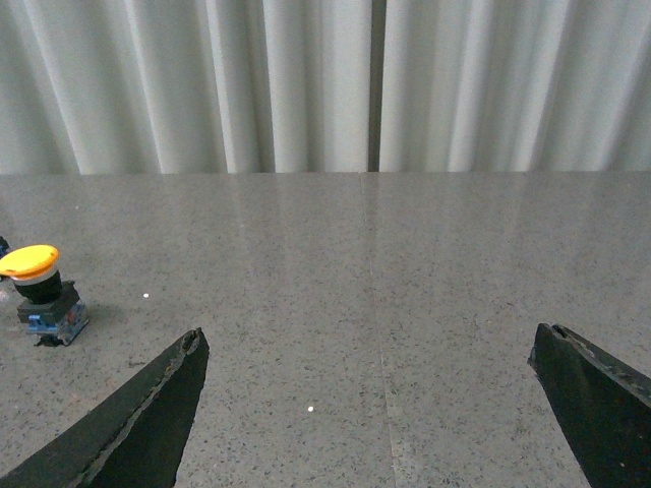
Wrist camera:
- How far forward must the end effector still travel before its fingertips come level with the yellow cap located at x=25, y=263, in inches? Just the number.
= 6.8
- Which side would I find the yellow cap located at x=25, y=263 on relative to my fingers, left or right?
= left
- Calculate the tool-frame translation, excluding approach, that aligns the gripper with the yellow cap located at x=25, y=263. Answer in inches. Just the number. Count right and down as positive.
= [-9.0, 3.5]
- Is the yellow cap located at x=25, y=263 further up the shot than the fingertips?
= yes
